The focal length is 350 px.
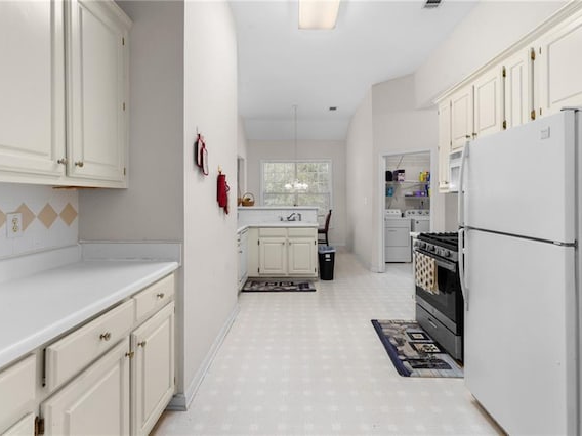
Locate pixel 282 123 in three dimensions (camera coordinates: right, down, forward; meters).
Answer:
(-0.20, -2.21, 8.23)

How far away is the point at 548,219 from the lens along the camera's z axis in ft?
4.77

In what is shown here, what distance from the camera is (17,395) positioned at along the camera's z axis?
0.90 metres

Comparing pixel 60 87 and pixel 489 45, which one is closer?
pixel 60 87

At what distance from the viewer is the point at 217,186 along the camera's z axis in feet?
9.66

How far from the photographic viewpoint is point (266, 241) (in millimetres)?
5315

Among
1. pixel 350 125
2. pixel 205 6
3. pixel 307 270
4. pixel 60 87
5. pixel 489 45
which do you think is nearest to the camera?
pixel 60 87

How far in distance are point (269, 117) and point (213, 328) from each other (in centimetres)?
596

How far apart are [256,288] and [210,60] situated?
10.3 feet

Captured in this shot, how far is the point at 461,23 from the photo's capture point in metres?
3.93

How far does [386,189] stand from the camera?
307 inches

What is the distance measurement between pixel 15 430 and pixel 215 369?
1.75m

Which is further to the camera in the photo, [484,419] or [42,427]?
[484,419]

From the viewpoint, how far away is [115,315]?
1353 mm

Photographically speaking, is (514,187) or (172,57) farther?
(172,57)

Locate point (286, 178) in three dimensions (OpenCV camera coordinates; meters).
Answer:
(-0.12, -1.00, 8.98)

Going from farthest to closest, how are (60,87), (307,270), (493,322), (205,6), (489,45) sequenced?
(307,270) > (489,45) > (205,6) > (493,322) > (60,87)

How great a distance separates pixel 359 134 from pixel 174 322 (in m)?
5.91

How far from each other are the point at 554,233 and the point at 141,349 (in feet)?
5.96

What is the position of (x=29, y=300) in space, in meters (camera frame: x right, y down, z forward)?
(-0.94, 0.29, 1.26)

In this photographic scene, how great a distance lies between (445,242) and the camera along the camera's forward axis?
109 inches

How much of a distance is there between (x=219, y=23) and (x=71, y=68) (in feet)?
5.95

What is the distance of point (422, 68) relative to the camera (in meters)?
5.13
